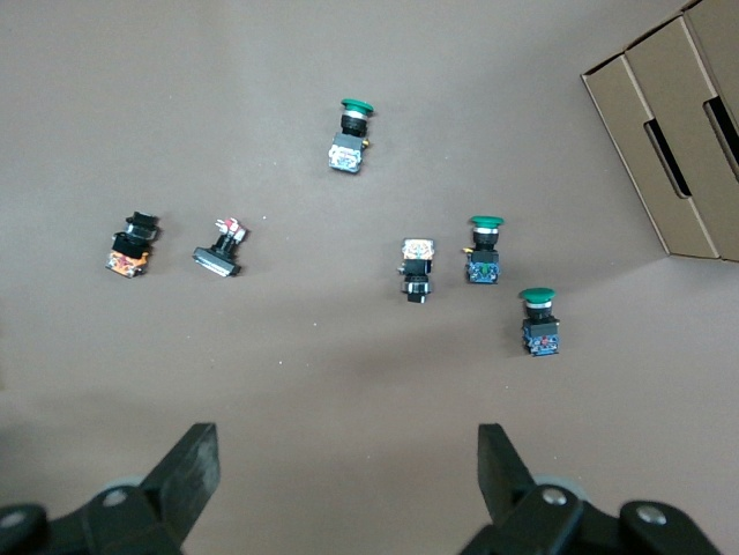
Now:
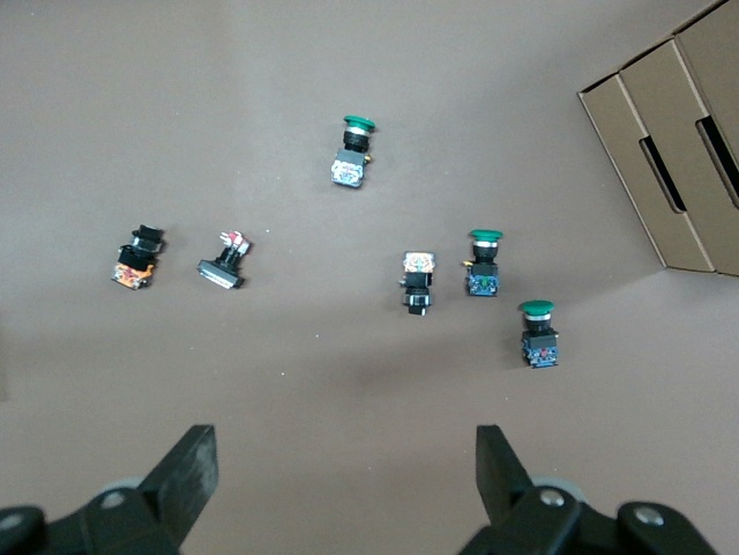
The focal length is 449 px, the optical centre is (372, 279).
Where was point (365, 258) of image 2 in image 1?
[363, 245]
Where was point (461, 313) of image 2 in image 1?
[461, 301]
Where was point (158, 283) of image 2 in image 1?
[153, 271]
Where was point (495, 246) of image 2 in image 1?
[496, 233]
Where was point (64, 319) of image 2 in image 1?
[58, 308]
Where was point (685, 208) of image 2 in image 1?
[690, 193]
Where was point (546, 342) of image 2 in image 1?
[547, 330]
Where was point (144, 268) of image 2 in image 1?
[139, 256]
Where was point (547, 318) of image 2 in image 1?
[548, 306]
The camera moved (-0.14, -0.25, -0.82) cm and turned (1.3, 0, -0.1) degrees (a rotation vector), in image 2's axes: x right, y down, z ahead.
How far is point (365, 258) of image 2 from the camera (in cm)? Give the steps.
Same point in image 1: (363, 245)
Lens distortion: small
Corrected for the turn = (363, 245) rotated by (-1.3, 0, 0.1) degrees = (363, 255)
Parallax in y = 255 - 258 = -3 px, too small to triangulate
Depth ≈ 55.6 cm
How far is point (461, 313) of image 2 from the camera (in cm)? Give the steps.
Same point in image 1: (461, 301)
Lens distortion: small
Corrected for the turn = (461, 301) rotated by (-1.3, 0, 0.1) degrees = (461, 311)
Parallax in y = 311 - 313 = -2 px, too small to triangulate
Depth ≈ 56.3 cm
